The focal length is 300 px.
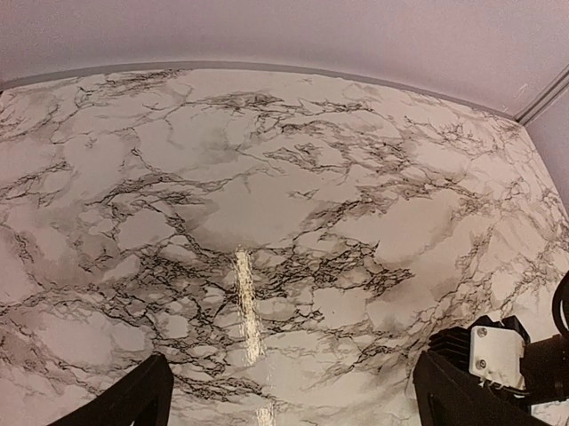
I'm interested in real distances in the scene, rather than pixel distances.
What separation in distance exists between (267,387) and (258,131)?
0.28 metres

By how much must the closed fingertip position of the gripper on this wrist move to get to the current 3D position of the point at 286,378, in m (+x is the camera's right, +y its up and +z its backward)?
(-0.004, -0.089, -0.149)

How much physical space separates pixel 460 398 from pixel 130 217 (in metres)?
0.29

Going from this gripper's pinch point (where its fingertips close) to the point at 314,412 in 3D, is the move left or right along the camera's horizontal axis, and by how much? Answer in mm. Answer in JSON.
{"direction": "right", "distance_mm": 21}

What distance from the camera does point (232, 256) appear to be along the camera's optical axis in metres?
0.28

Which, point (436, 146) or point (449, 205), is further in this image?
point (436, 146)

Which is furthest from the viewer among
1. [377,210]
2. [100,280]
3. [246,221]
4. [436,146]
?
[436,146]

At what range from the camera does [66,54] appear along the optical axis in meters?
0.32

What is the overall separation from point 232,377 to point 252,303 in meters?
0.07

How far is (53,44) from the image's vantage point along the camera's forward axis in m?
0.29

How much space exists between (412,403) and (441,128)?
42.8 centimetres

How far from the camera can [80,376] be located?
19.3 cm

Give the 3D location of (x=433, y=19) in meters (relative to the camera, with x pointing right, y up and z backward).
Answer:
(0.234, 0.326, -0.377)

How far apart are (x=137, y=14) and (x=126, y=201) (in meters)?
0.26

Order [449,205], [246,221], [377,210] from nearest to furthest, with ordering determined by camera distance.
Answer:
[246,221]
[377,210]
[449,205]

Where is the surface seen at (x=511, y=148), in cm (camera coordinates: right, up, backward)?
(48.4, 15.5, -52.1)

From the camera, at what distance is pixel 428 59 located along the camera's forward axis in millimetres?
457

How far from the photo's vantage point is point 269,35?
0.39 metres

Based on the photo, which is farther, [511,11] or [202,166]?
[511,11]

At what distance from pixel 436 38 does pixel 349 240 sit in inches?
15.71

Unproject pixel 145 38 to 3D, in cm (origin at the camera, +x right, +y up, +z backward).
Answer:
(-20.7, 25.9, -34.2)

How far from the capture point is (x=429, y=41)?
1.373 feet

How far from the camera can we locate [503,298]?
0.34m

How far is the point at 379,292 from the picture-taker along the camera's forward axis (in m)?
0.30

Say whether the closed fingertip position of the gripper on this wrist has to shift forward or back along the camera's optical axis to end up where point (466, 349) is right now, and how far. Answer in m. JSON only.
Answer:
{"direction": "forward", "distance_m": 0.076}

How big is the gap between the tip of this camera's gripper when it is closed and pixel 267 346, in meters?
0.17

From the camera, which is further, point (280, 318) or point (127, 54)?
point (127, 54)
